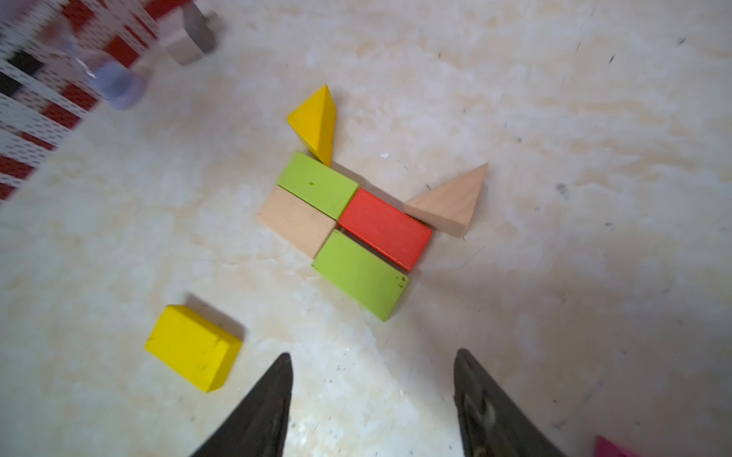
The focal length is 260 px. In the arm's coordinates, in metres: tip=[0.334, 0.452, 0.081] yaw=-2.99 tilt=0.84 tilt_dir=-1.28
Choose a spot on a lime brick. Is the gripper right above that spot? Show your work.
Lime brick: at (317, 184)
Where the gripper would land: (386, 354)
Offset right in the picture ~ -0.048 m
Offset up in the picture ~ 0.108 m
Picture right, in the arm's axes = (cos(yaw), sin(yaw)) = (cos(-2.99), sin(-2.99)) = (-0.989, -0.151)
Picture up, in the arm's axes = (-sin(yaw), cos(yaw)) = (0.151, -0.989)
Move = offset right * picture right + offset up * picture up = -0.048 * (-0.989, -0.151) + 0.108 * (0.151, -0.989) = (0.064, -0.100) m
Target = tip + move = (0.334, 0.452) + (0.064, -0.100) = (0.398, 0.352) m
Distance to move = sqrt(0.064**2 + (-0.100)**2) = 0.119 m
Lined up (within 0.02 m)? 0.119 >= 0.02, so no
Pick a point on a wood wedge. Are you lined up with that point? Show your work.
Wood wedge: at (447, 205)
Where the gripper would land: (386, 354)
Offset right in the picture ~ 0.040 m
Offset up in the picture ~ 0.079 m
Picture right, in the arm's axes = (cos(yaw), sin(yaw)) = (cos(-2.99), sin(-2.99)) = (-0.989, -0.151)
Picture up, in the arm's axes = (-sin(yaw), cos(yaw)) = (0.151, -0.989)
Move = offset right * picture right + offset up * picture up = 0.040 * (-0.989, -0.151) + 0.079 * (0.151, -0.989) = (-0.028, -0.084) m
Target = tip + move = (0.334, 0.452) + (-0.028, -0.084) = (0.306, 0.368) m
Distance to move = sqrt((-0.028)**2 + (-0.084)**2) = 0.089 m
Lined up (within 0.02 m)? 0.089 >= 0.02, so no
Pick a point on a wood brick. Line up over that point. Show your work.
Wood brick: at (295, 219)
Where the gripper would land: (386, 354)
Offset right in the picture ~ -0.064 m
Offset up in the picture ~ 0.083 m
Picture right, in the arm's axes = (cos(yaw), sin(yaw)) = (cos(-2.99), sin(-2.99)) = (-0.989, -0.151)
Picture up, in the arm's axes = (-sin(yaw), cos(yaw)) = (0.151, -0.989)
Move = offset right * picture right + offset up * picture up = -0.064 * (-0.989, -0.151) + 0.083 * (0.151, -0.989) = (0.076, -0.072) m
Target = tip + move = (0.334, 0.452) + (0.076, -0.072) = (0.410, 0.380) m
Distance to move = sqrt(0.076**2 + (-0.072)**2) = 0.105 m
Lined up already (within 0.02 m)? 0.105 >= 0.02, so no
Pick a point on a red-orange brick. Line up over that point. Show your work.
Red-orange brick: at (384, 227)
Where the gripper would land: (386, 354)
Offset right in the picture ~ 0.001 m
Offset up in the picture ~ 0.074 m
Picture right, in the arm's axes = (cos(yaw), sin(yaw)) = (cos(-2.99), sin(-2.99)) = (-0.989, -0.151)
Picture up, in the arm's axes = (-sin(yaw), cos(yaw)) = (0.151, -0.989)
Move = offset right * picture right + offset up * picture up = 0.001 * (-0.989, -0.151) + 0.074 * (0.151, -0.989) = (0.010, -0.073) m
Target = tip + move = (0.334, 0.452) + (0.010, -0.073) = (0.344, 0.379) m
Distance to move = sqrt(0.010**2 + (-0.073)**2) = 0.074 m
Lined up already (within 0.02 m)? 0.074 >= 0.02, so no
